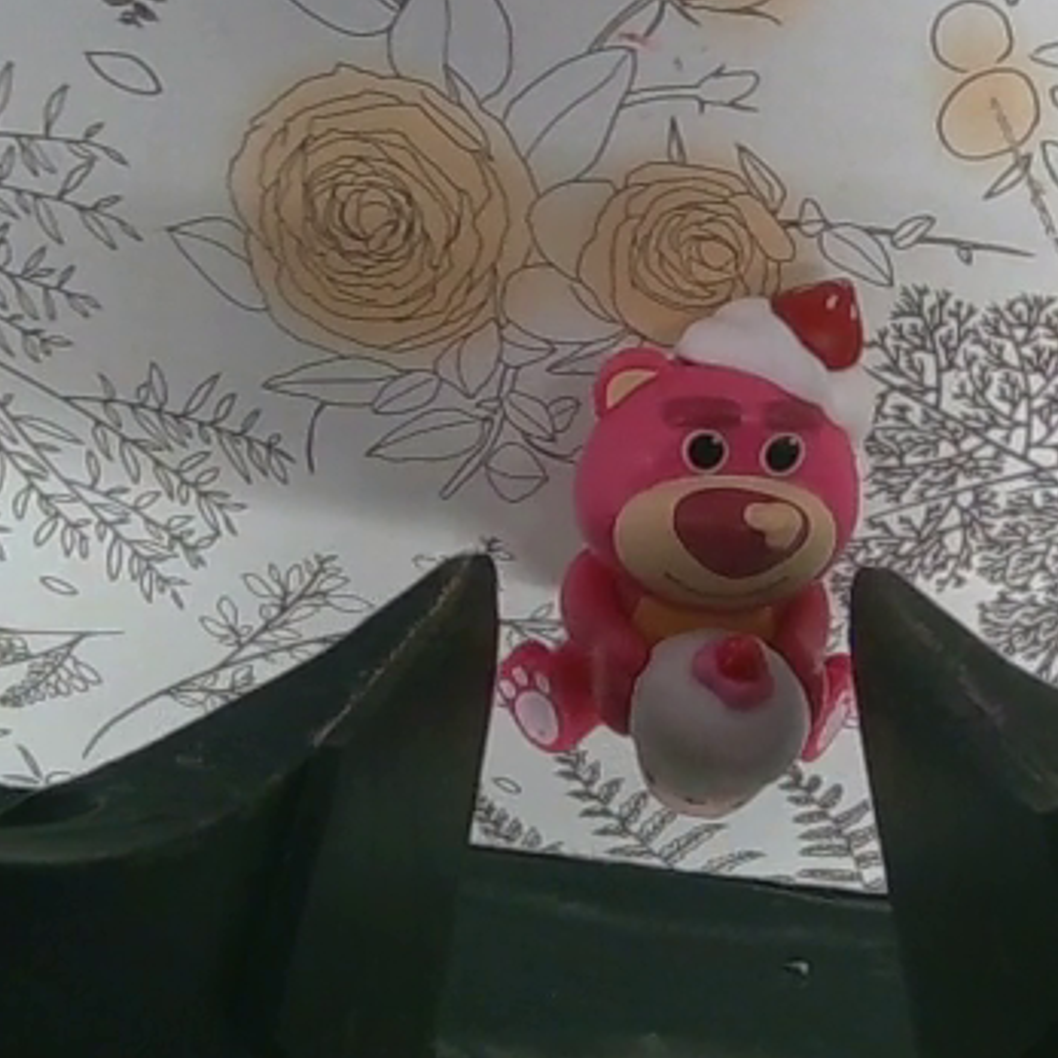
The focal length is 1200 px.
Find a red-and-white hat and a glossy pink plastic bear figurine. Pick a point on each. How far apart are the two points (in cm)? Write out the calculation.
Red-and-white hat: pixel (803, 339), depth ≈ 14.4 cm
Glossy pink plastic bear figurine: pixel (721, 461), depth ≈ 13.4 cm
Difference across the image ≈ 1.8 cm
Depth difference = 14.4 - 13.4 = 1.0 cm
Total distance = √(difference across the image² + depth difference²) = √(1.8² + 1.0²) = 2.1 cm
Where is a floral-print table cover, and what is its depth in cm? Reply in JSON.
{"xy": [248, 83], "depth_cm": 15.1}
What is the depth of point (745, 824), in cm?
21.0
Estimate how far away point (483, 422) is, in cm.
17.3
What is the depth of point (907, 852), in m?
0.110
